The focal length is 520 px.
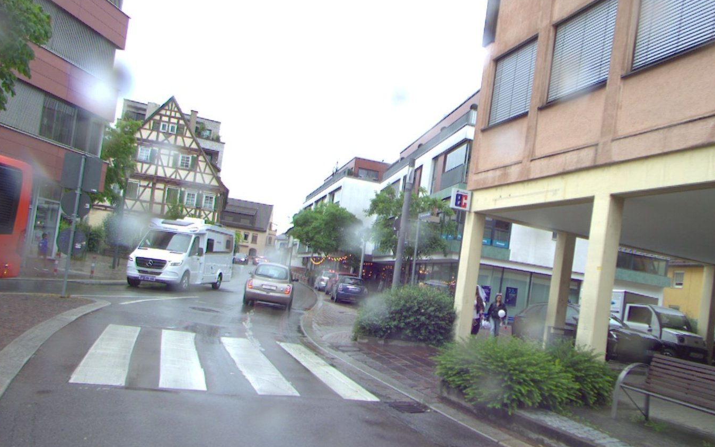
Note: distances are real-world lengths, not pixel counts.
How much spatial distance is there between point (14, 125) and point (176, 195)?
23663 mm

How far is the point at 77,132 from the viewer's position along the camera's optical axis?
2300 centimetres

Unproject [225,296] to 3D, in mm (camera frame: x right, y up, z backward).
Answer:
(-5102, -2750, -20513)

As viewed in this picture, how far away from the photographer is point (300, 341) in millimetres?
11024

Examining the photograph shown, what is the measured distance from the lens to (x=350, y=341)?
1167cm

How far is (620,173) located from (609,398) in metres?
3.28

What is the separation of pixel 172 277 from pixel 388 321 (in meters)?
10.5

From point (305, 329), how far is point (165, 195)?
35.6 meters

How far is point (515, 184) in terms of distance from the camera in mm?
10399

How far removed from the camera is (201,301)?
56.1ft

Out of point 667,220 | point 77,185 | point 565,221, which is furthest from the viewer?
point 77,185

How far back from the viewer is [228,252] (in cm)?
2461

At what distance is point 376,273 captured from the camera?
51.3 m

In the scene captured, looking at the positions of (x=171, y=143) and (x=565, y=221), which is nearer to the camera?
(x=565, y=221)

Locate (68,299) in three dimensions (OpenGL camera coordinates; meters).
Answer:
(-6.38, -1.63, -11.93)

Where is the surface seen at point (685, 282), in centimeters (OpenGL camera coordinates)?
(2571, -444, -3914)

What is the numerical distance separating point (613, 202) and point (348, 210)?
39.6 m

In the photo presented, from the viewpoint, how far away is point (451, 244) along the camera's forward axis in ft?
89.3

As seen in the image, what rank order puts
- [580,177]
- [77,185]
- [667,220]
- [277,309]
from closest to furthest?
[580,177], [667,220], [77,185], [277,309]

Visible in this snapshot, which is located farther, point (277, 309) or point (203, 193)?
point (203, 193)

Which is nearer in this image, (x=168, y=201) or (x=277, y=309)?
(x=277, y=309)

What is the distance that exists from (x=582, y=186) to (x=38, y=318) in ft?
30.3

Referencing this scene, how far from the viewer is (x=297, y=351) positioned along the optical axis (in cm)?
951
